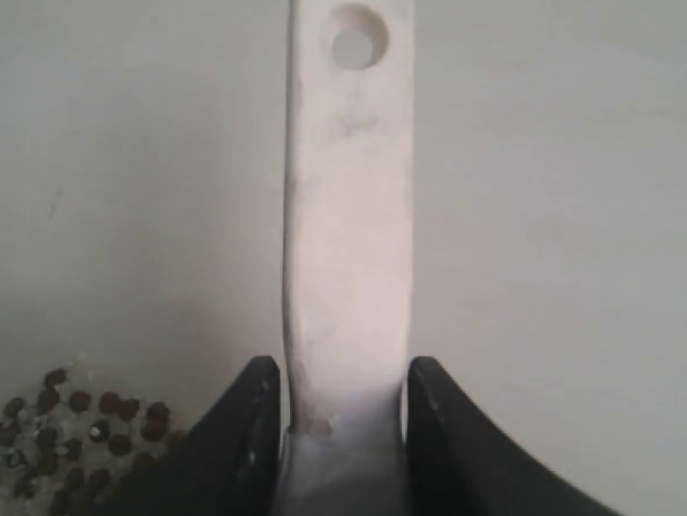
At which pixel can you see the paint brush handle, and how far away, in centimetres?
[346, 217], 9.7 cm

